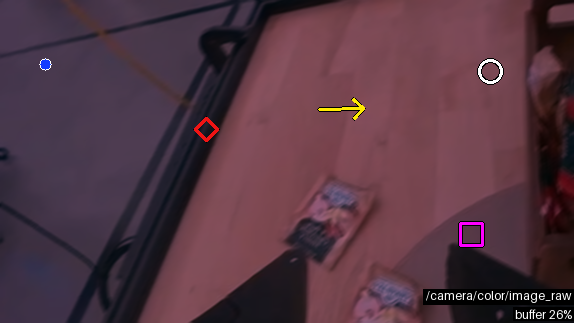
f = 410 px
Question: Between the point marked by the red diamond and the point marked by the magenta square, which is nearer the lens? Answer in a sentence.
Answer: Of the point marked by the magenta square and the point marked by the red diamond, the camera is closer to the point marked by the magenta square.

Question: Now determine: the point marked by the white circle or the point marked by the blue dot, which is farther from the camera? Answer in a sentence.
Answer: Of the point marked by the white circle and the point marked by the blue dot, the one with the larger depth is the point marked by the blue dot.

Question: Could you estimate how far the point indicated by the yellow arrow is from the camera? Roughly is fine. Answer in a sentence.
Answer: The image puts the point indicated by the yellow arrow at a depth of 17 inches.

